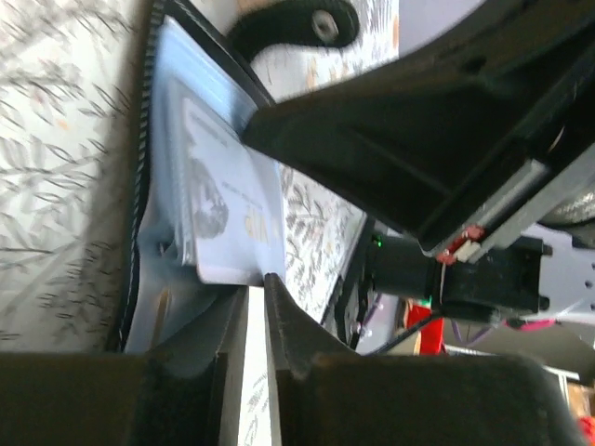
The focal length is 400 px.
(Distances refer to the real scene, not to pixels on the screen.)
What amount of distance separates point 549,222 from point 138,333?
16.4cm

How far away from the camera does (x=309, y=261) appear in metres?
0.276

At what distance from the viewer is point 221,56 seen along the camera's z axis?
14.1cm

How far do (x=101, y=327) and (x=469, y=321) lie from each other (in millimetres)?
336

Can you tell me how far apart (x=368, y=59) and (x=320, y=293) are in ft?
0.725

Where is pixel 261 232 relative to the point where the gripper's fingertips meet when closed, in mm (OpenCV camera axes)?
(1, -16, 15)

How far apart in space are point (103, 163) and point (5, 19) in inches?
1.50

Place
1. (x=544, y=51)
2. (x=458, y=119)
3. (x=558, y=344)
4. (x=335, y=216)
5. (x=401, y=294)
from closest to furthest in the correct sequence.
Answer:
1. (x=544, y=51)
2. (x=458, y=119)
3. (x=335, y=216)
4. (x=401, y=294)
5. (x=558, y=344)

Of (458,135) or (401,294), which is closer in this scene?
(458,135)

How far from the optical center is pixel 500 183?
0.468ft

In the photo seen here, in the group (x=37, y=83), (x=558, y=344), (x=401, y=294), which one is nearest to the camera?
(x=37, y=83)

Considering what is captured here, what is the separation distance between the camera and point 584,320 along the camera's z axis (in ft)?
1.144

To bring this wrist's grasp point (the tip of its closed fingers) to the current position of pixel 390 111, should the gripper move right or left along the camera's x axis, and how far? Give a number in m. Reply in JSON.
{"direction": "right", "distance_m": 0.048}

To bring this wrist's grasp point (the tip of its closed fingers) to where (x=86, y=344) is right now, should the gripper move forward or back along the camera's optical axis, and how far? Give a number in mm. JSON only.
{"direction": "back", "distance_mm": 44}

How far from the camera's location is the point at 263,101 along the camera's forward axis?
0.575 feet

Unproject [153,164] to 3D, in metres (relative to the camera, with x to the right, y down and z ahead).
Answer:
(-0.043, -0.017, 0.116)

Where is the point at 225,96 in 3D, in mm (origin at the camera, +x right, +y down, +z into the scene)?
(-26, -46, 144)

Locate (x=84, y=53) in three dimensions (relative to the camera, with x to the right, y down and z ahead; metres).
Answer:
(-0.053, -0.042, 0.095)

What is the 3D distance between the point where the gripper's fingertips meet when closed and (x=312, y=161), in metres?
0.050

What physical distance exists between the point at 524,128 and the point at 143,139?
0.402 ft

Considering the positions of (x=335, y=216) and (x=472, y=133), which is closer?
(x=472, y=133)

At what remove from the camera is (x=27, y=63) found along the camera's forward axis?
81 mm

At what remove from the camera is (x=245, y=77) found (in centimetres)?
15.8

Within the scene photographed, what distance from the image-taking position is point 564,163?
138 mm

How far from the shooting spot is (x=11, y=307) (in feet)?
0.273

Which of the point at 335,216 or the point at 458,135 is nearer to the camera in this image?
the point at 458,135
